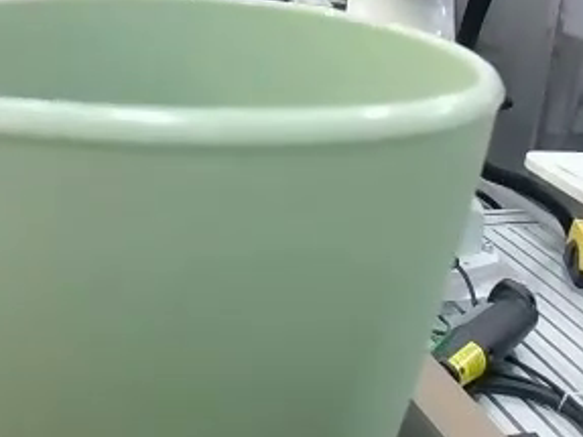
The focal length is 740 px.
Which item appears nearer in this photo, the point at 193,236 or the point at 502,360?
the point at 193,236

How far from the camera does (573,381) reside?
621mm

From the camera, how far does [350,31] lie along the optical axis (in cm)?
10.3

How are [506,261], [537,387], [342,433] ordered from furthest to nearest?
[506,261], [537,387], [342,433]

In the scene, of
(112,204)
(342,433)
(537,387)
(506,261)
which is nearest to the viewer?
(112,204)

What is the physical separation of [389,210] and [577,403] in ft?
1.891

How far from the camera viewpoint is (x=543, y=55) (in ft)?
9.886

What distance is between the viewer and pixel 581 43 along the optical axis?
9.285ft

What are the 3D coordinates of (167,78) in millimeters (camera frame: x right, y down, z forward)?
(-19, -23, 116)

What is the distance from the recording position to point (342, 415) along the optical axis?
7.4 cm

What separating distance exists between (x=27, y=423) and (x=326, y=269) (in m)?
0.030

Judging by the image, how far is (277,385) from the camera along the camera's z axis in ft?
0.216

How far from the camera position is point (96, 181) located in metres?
0.053

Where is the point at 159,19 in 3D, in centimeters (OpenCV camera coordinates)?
(-2.0, -3.2, 11.3)

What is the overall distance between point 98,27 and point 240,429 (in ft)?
0.233

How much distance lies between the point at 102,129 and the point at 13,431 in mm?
32

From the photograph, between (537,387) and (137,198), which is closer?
(137,198)

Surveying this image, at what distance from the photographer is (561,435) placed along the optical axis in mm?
539

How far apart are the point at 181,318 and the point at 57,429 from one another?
0.055ft

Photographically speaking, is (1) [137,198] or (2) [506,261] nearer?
(1) [137,198]

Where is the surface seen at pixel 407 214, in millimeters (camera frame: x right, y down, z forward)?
(10, 0, 65)

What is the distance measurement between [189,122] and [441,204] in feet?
0.087

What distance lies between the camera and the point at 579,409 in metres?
0.561
